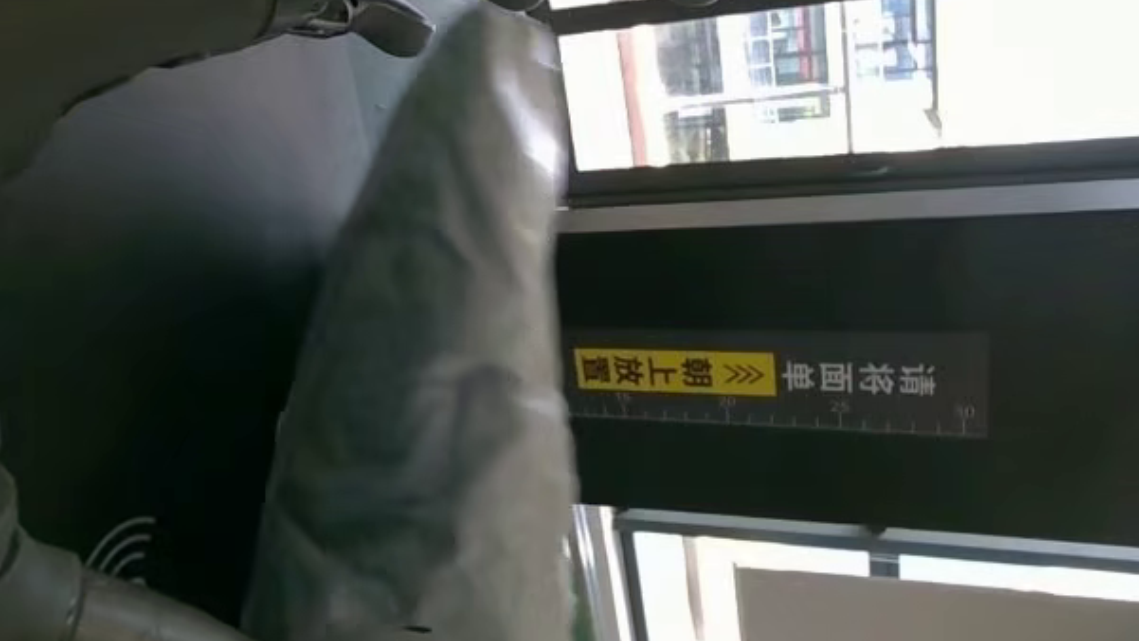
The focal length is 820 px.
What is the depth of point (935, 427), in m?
0.321
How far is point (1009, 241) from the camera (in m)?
0.294
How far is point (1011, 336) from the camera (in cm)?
30.2
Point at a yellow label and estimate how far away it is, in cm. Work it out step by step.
Position in the image: (609, 368)
Endpoints: (574, 368), (773, 375)
Size in the image = √((773 − 574)² + (375 − 368)²) = 199 px
Actual size ≈ 8.5 cm
Distance = focal length × actual size / size in the image = 820 × 8.5 / 199 = 35.0 cm
